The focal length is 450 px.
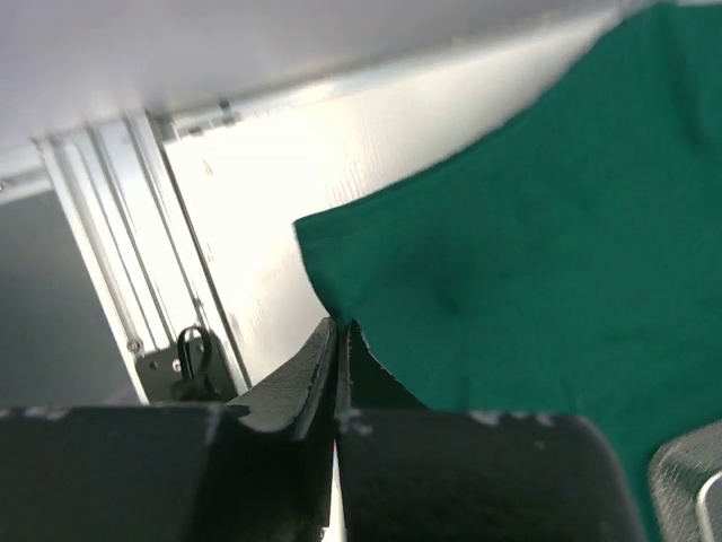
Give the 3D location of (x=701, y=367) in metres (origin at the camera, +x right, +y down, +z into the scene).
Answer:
(0.345, 0.092, 0.442)

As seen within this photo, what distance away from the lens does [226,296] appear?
38.0cm

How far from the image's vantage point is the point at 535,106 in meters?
0.400

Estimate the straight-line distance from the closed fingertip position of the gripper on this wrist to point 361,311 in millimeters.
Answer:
236

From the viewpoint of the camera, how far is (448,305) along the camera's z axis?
414 millimetres

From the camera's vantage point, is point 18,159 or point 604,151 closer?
point 18,159

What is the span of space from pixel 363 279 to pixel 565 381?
0.760ft

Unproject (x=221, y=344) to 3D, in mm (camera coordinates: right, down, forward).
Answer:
(-118, 59, 381)

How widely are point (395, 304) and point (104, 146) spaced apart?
27.5 cm

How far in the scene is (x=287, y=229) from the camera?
38.5cm

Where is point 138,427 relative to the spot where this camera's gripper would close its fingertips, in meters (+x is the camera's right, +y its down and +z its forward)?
(-0.011, -0.006, -0.117)

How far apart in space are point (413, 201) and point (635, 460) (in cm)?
35.0

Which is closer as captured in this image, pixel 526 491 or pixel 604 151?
pixel 526 491

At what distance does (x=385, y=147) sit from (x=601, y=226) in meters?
0.221

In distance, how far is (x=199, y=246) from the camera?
0.375m

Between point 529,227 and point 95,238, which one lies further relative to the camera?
point 529,227

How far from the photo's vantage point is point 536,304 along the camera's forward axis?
0.425 meters

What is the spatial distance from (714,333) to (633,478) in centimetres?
16.7

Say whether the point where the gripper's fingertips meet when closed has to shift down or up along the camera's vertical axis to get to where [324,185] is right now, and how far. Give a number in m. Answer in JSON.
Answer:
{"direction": "up", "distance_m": 0.096}

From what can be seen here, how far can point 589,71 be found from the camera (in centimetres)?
40.1

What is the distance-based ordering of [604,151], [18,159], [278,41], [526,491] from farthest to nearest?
[604,151] → [18,159] → [278,41] → [526,491]

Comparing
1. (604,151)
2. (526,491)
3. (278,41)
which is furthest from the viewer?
(604,151)

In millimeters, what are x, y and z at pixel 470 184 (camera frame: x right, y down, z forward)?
(101, -82, 398)

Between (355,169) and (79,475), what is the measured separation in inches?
14.80

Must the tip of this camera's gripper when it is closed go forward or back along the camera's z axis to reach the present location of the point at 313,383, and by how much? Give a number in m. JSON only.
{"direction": "back", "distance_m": 0.059}

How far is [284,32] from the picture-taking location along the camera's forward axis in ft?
1.000

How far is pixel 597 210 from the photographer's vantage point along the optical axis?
419mm
